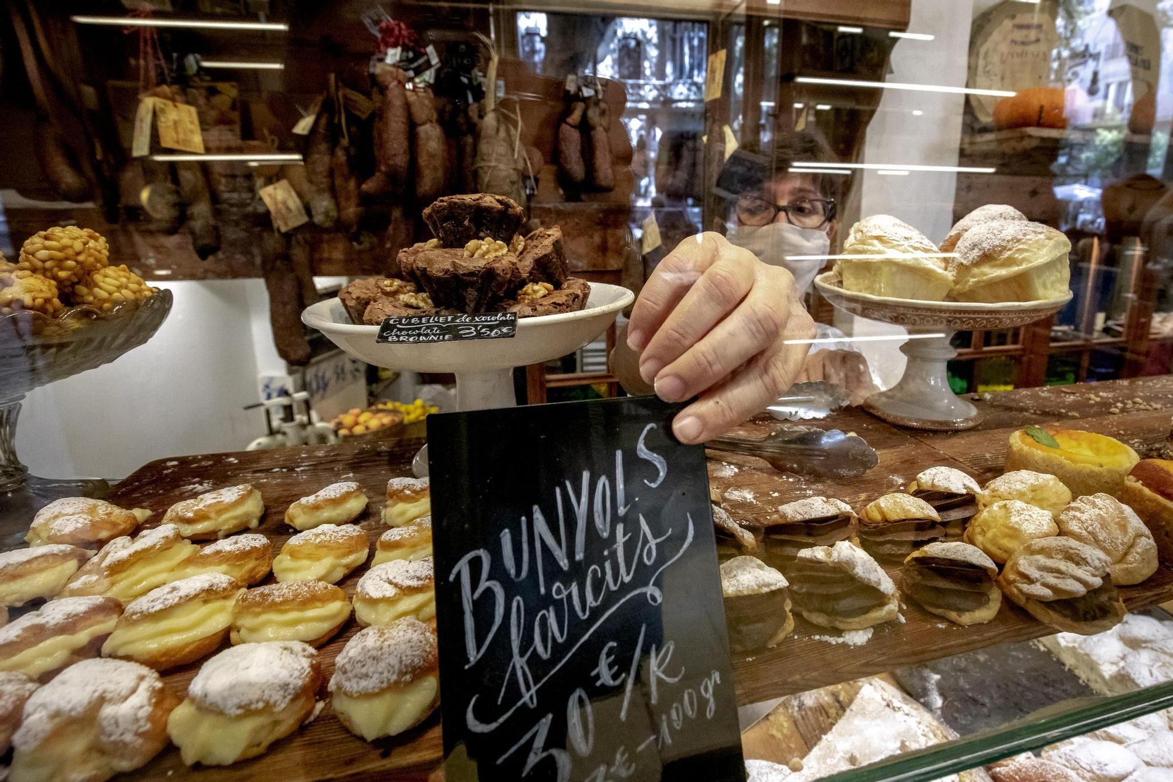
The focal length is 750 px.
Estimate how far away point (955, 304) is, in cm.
98.8
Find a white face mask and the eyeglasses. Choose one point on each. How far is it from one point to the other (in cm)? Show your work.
White face mask: pixel (783, 247), depth ≈ 88.5 cm
Eyeglasses: pixel (790, 210), depth ≈ 90.8 cm
Offset across the image ≈ 5.1 cm
Depth offset = 90.8 - 88.5 = 2.3 cm
Distance = √(offset across the image² + depth offset²) = √(5.1² + 2.3²) = 5.6 cm
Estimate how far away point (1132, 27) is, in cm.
106.5
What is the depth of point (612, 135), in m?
0.848
